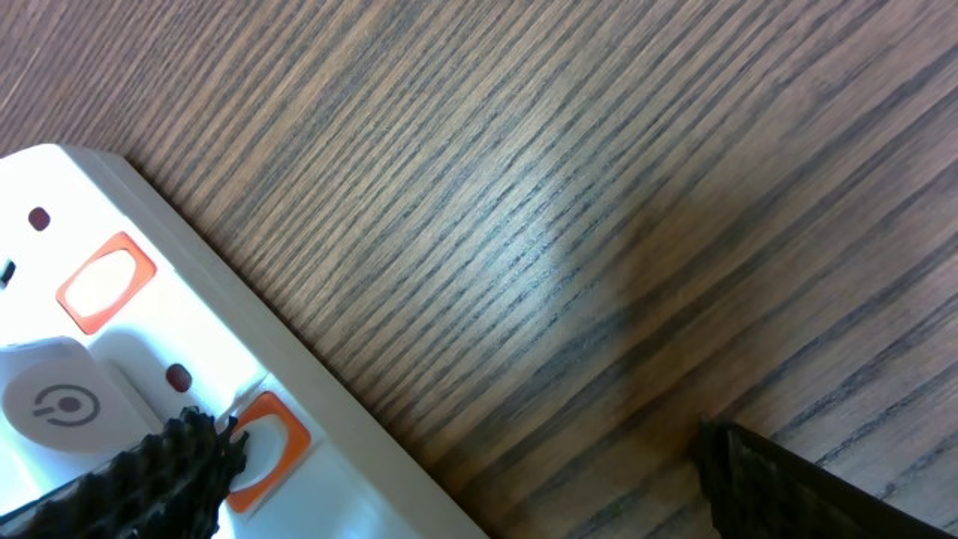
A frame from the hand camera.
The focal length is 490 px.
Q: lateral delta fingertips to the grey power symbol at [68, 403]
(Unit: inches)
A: Left 2.8 in.
